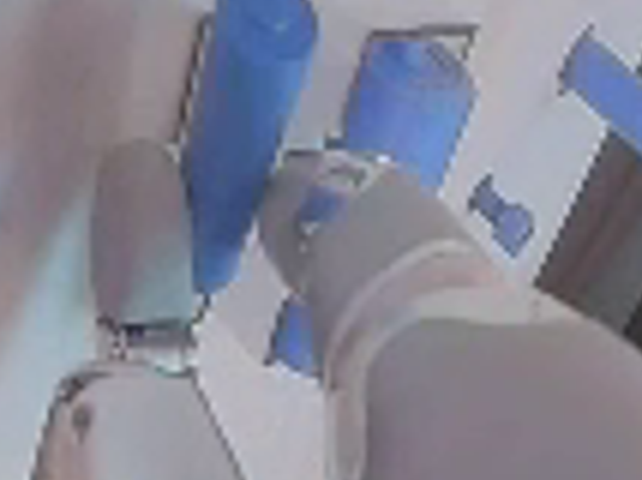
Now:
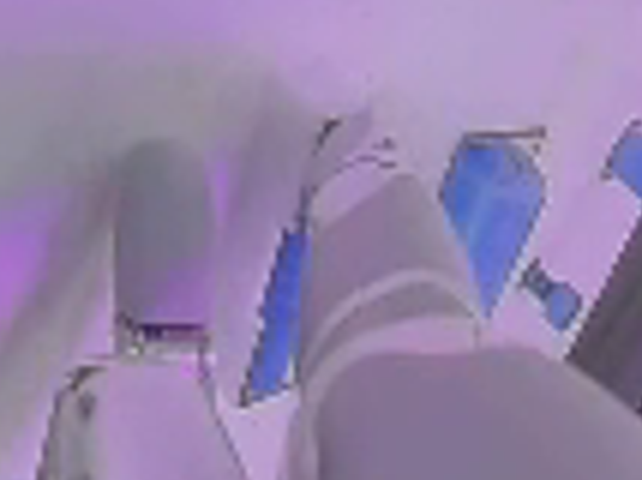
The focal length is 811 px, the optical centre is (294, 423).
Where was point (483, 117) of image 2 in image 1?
[398, 14]
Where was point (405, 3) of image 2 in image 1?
out of view
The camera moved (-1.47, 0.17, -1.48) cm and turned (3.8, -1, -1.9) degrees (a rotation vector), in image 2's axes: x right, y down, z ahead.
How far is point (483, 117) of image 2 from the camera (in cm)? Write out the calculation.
Same point in image 1: (398, 14)
Lens distortion: too large to triangulate
Depth ≈ 19.5 cm
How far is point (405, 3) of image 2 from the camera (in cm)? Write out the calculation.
Same point in image 1: out of view, so can't triangulate
Depth ≈ 15.0 cm
